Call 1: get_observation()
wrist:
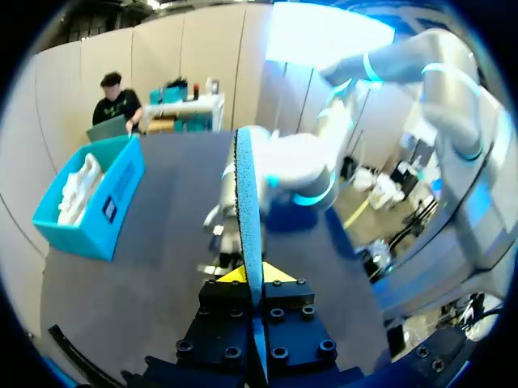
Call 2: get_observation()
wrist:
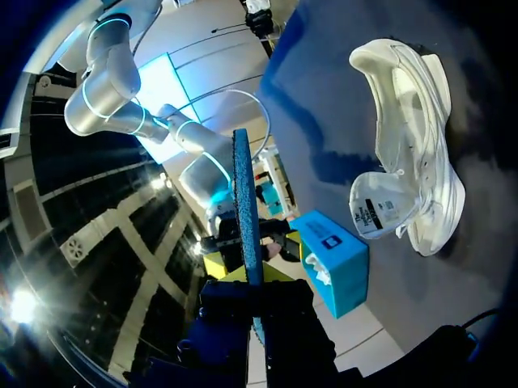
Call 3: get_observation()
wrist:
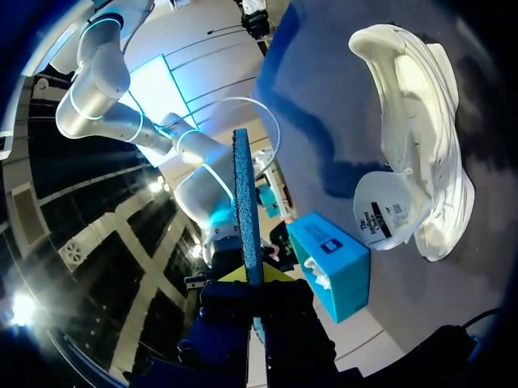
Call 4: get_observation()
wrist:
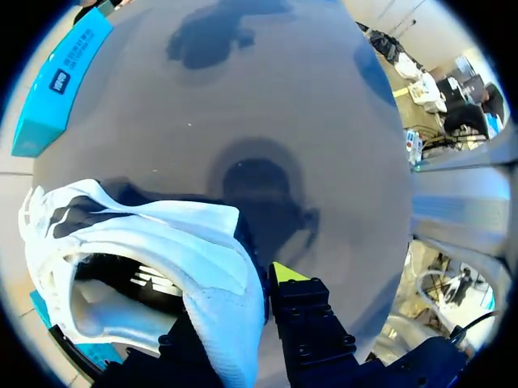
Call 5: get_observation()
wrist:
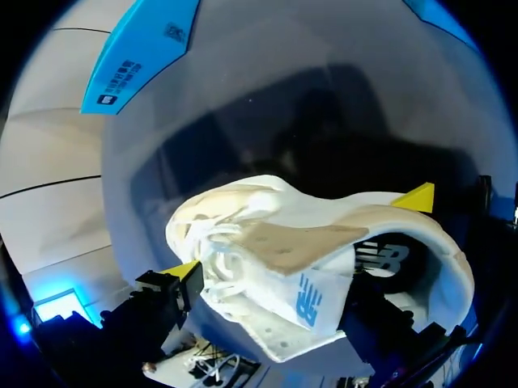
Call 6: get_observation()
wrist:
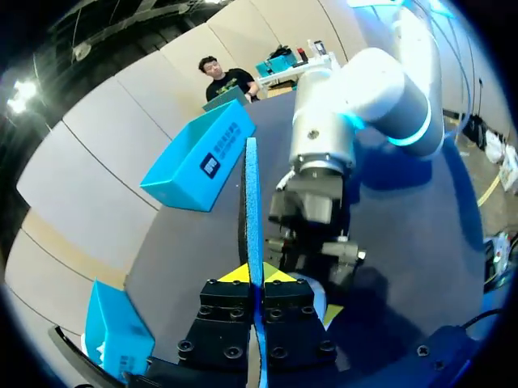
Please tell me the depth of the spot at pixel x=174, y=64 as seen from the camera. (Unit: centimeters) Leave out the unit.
165.7
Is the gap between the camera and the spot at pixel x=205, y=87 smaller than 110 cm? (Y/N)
N
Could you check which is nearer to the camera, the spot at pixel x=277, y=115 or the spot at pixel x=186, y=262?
spot at pixel x=186, y=262
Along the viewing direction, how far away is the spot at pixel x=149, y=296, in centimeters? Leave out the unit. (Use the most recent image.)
37.1
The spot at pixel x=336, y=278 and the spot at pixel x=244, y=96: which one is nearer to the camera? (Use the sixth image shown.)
spot at pixel x=336, y=278
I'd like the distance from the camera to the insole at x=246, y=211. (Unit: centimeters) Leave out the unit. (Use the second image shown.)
7.8
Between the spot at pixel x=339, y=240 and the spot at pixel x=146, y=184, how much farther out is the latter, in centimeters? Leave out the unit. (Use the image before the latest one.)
22.5
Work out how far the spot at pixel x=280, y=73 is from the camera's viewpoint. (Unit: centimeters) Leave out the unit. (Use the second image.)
46.7
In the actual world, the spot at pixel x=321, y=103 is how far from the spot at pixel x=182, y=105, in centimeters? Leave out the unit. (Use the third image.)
144.3
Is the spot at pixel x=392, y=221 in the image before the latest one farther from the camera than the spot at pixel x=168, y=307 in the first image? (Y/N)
N
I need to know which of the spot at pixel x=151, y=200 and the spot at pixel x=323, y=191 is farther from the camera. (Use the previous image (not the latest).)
spot at pixel x=151, y=200
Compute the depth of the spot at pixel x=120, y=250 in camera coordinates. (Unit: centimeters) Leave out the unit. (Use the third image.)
288.0
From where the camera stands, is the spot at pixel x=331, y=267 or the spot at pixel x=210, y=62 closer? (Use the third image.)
spot at pixel x=331, y=267
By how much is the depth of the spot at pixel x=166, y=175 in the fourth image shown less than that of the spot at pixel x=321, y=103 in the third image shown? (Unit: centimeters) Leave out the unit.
16.3
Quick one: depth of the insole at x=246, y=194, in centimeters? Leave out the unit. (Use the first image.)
7.6
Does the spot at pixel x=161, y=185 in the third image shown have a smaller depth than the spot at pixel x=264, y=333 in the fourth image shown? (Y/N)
N
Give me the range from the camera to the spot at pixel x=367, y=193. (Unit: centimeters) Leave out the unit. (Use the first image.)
197.1
